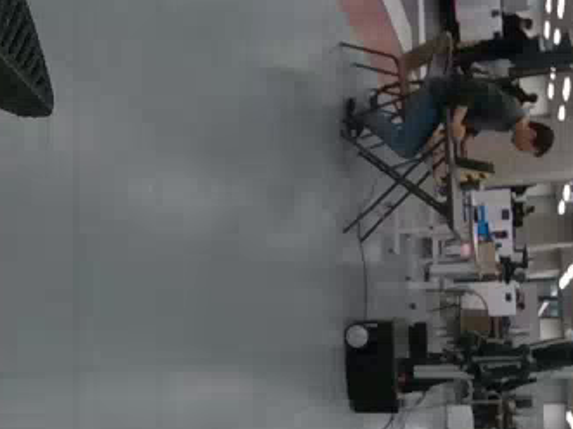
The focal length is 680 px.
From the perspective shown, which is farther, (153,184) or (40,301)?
(153,184)

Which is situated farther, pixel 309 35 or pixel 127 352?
pixel 309 35

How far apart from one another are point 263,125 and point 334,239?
1.268m

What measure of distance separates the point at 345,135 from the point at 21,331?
346.2 centimetres

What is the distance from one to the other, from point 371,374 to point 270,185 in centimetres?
156.5

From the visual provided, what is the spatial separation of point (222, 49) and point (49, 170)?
1.328m

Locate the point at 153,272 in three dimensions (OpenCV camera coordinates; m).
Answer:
(-0.430, 0.191, 2.222)

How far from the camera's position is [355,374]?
424.9 cm

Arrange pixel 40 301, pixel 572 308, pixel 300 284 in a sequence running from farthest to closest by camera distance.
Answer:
1. pixel 572 308
2. pixel 300 284
3. pixel 40 301

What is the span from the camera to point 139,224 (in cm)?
217.0

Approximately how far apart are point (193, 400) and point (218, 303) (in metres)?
0.426

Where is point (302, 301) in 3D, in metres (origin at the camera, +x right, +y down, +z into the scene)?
(0.085, 0.470, 3.615)

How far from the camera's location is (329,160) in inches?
173.17

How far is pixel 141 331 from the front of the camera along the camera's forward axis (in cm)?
210.8

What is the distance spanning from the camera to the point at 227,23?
302.4 centimetres

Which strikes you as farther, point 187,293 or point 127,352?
point 187,293

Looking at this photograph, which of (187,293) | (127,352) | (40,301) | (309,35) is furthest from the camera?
(309,35)

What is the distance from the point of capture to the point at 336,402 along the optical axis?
4104 mm

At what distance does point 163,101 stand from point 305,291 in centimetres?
160.6

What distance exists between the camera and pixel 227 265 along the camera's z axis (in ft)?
9.083

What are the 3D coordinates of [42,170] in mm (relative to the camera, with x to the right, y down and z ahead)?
(-611, -107, 1755)

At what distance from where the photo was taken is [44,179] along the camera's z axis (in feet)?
5.768

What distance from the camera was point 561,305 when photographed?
817.0 centimetres
